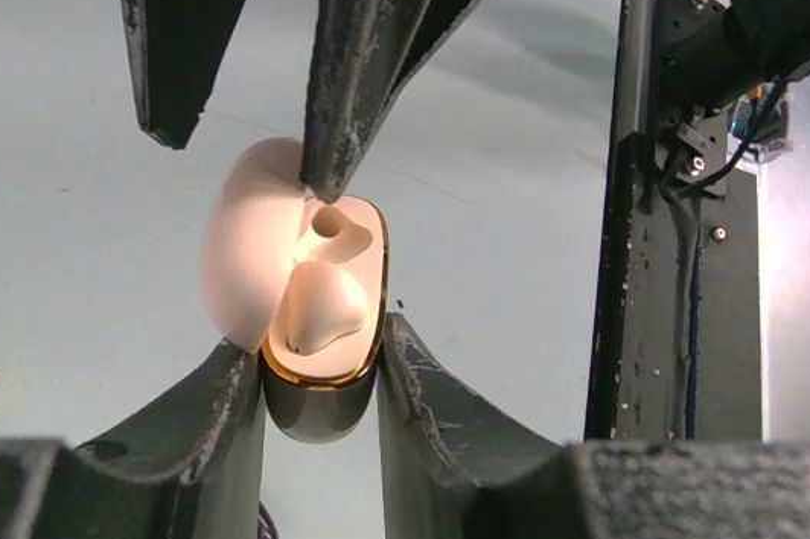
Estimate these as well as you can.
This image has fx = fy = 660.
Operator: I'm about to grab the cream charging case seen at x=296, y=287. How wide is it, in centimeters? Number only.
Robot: 3.5
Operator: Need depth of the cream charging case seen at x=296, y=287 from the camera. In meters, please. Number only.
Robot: 0.119
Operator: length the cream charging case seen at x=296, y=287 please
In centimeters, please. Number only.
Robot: 5.6
